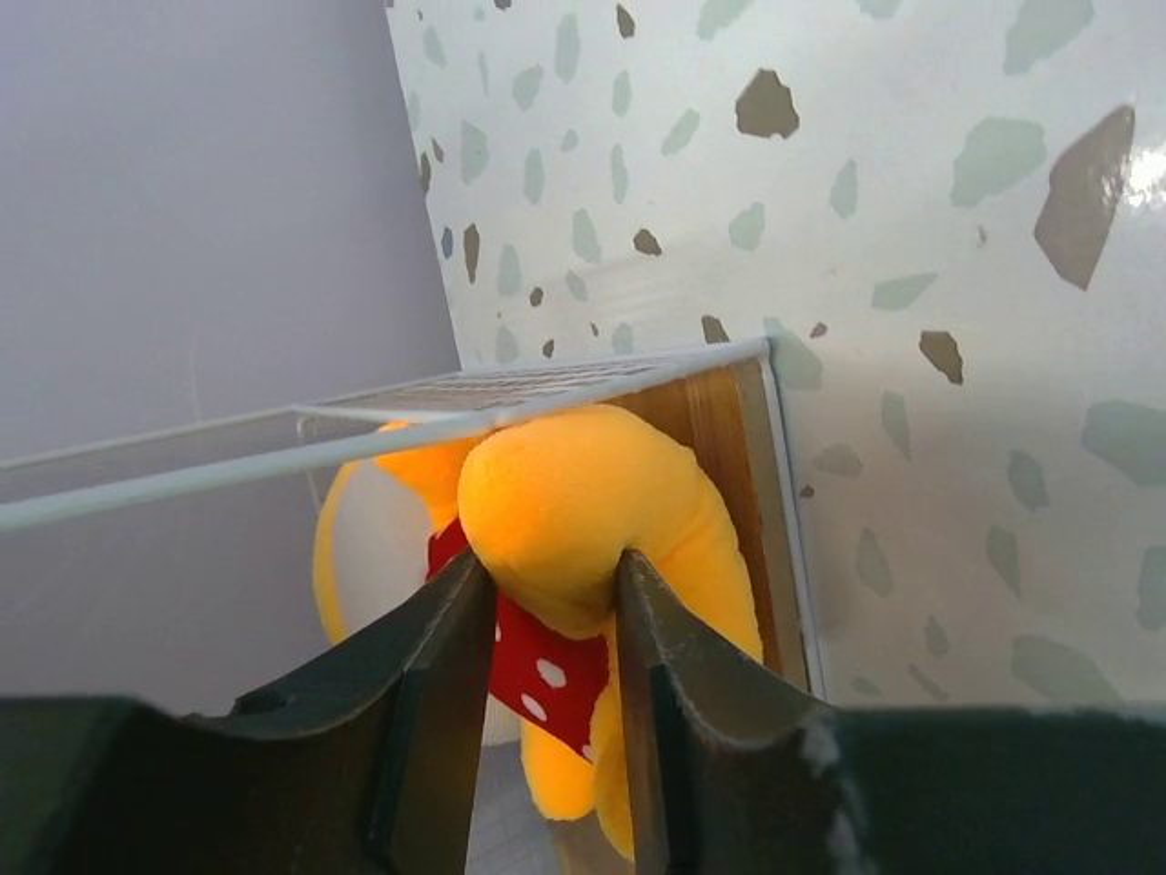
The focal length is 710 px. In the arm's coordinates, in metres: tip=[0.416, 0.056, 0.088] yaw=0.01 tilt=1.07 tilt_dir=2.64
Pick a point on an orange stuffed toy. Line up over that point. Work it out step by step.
Orange stuffed toy: pixel (556, 493)
Going straight down, the gripper lands at: (760, 492)
Gap right in the image ≈ 0.006 m, ignoring height (the point only appears left of the landing spot because of the viewpoint)
Gap up in the image ≈ 0.019 m
Image right, in the arm's axes = (cos(yaw), sin(yaw)) = (cos(0.01), sin(0.01)) = (1.000, 0.010)
Image up, in the arm's axes = (-sin(yaw), cos(yaw)) = (-0.010, 1.000)
Move = gap right × image right + gap up × image up = 0.006 × (1.000, 0.010) + 0.019 × (-0.010, 1.000) = (0.006, 0.019) m
Goal = tip + move = (0.416, 0.056) + (0.006, 0.019) = (0.422, 0.075) m
Length of the move = √(0.006² + 0.019²) = 0.01992 m
Lined up before the move (within 0.02 m)? 0.01992 < 0.02, so yes
